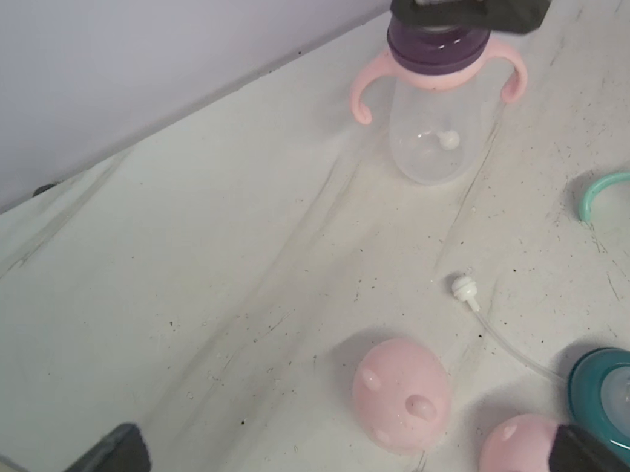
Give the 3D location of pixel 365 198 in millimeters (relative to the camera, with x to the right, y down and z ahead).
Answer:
(49, -33, 377)

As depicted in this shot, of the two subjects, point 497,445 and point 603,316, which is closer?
point 497,445

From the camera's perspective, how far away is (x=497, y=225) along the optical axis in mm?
333

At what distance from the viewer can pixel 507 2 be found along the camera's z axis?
6.07 inches

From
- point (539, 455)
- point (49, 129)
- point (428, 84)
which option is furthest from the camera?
point (49, 129)

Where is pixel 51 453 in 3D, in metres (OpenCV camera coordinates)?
(-0.198, 0.155, 0.341)

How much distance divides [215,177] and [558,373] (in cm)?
34.6

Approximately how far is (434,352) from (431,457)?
65mm

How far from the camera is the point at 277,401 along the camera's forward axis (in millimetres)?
315

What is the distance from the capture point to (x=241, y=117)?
46.2 cm

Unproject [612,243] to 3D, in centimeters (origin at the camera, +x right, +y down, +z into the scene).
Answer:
(23.7, 0.5, 30.2)

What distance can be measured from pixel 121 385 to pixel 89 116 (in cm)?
28.5

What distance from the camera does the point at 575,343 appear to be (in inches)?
10.97

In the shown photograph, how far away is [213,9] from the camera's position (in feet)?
1.461

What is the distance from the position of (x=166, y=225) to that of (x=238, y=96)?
0.538 ft

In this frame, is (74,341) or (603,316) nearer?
(603,316)

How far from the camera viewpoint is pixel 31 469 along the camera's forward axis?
340 mm

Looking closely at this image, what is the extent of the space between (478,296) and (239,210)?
0.230m

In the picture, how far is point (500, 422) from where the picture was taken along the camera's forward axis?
271 mm

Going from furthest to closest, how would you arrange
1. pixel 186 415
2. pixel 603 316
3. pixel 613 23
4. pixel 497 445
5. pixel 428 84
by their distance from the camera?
pixel 613 23, pixel 186 415, pixel 603 316, pixel 428 84, pixel 497 445

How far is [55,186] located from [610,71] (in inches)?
23.50

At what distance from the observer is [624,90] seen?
0.361 metres

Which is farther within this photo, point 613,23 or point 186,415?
point 613,23
